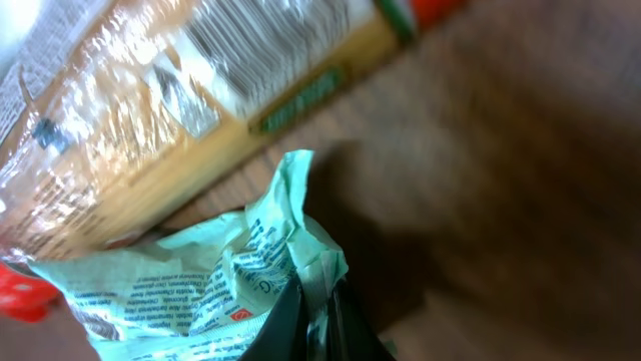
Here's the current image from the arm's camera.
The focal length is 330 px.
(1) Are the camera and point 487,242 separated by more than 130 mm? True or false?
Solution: false
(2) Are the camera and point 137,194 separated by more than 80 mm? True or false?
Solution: true
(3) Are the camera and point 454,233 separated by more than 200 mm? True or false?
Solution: false
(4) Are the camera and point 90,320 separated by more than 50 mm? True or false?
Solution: true
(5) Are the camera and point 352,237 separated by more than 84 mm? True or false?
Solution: true
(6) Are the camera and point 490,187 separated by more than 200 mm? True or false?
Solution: false
